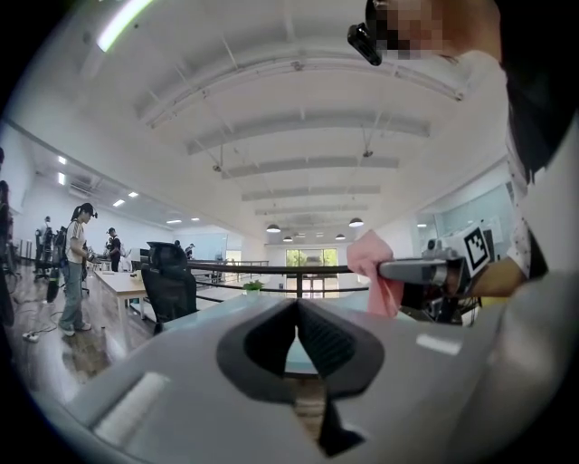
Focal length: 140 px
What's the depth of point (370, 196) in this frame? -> Approximately 5152 millimeters.
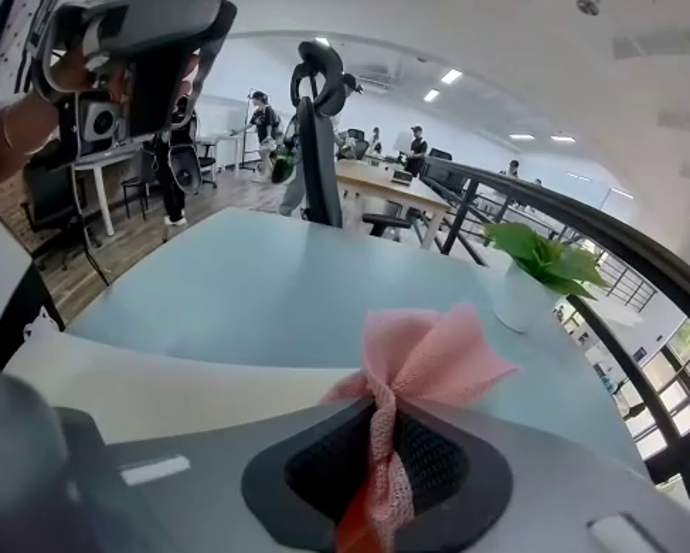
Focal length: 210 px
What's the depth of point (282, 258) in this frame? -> Approximately 344 millimeters.
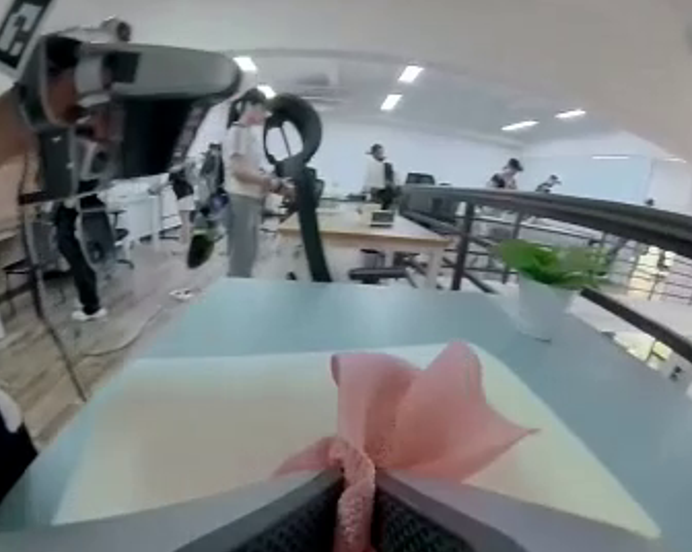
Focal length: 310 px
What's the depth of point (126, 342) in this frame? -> Approximately 1789 millimeters.
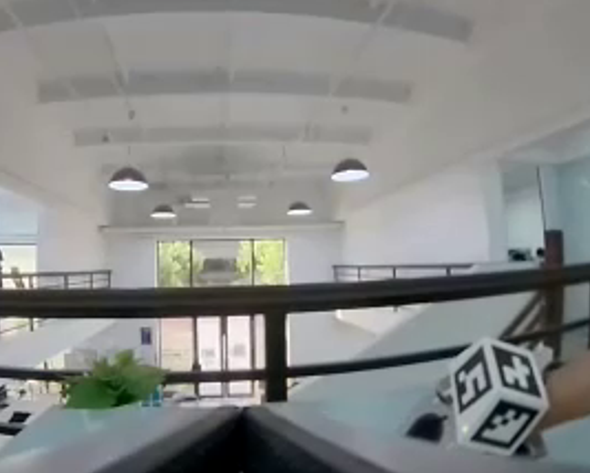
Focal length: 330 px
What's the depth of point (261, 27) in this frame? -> Approximately 3575 millimeters.
